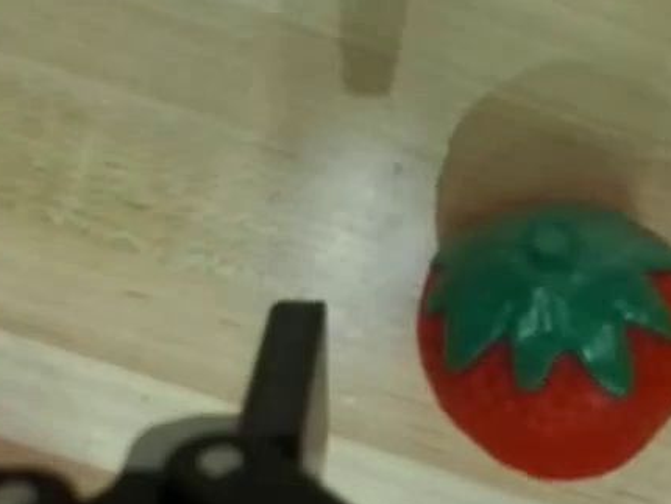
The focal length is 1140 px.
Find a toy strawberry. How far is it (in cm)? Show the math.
Location: (562, 305)
Edges: (481, 446), (631, 222)
Size in the image = sqrt((631 - 481)^2 + (446 - 222)^2) = 270 px
Real size ≈ 4.1 cm
Distance = focal length * real size / size in the image = 1140 * 4.1 / 270 = 17.3 cm
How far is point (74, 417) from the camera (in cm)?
22.6
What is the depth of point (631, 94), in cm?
18.7
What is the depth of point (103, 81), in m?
0.191
